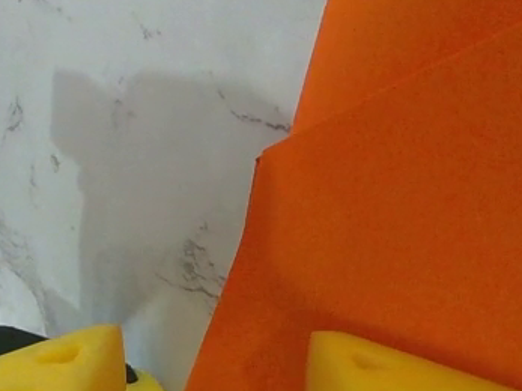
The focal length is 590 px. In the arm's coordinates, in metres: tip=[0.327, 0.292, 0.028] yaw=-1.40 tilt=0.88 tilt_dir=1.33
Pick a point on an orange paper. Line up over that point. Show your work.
Orange paper: pixel (488, 221)
Going straight down, the gripper lands at: (254, 342)
Offset right in the image ≈ 0.036 m
Offset up in the image ≈ 0.027 m
Image right, in the arm's axes = (cos(yaw), sin(yaw)) = (cos(-1.40), sin(-1.40)) = (0.170, -0.985)
Image up, in the arm's axes = (-sin(yaw), cos(yaw)) = (0.985, 0.170)
Move = offset right × image right + offset up × image up = 0.036 × (0.170, -0.985) + 0.027 × (0.985, 0.170) = (0.033, -0.031) m
Target = tip + move = (0.327, 0.292) + (0.033, -0.031) = (0.360, 0.261) m
Length of the move = √(0.033² + (-0.031)²) = 0.045 m
Lined up to begin with (within 0.02 m)? 0.045 ≥ 0.02, so no
